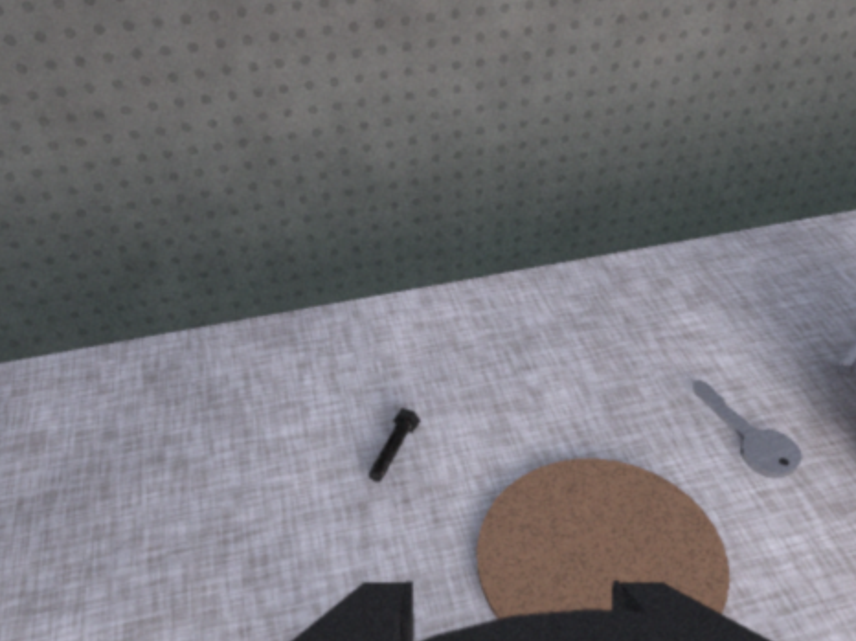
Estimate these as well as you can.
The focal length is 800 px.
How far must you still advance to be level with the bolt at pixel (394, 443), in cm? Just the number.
17.8
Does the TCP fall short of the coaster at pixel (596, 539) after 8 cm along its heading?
yep
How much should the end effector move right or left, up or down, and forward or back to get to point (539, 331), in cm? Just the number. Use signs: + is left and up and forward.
[-2.9, 2.8, 23.9]
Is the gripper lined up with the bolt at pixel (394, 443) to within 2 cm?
nope
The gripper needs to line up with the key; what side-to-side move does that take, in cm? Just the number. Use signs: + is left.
-10.9
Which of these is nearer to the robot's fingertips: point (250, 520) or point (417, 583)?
point (417, 583)
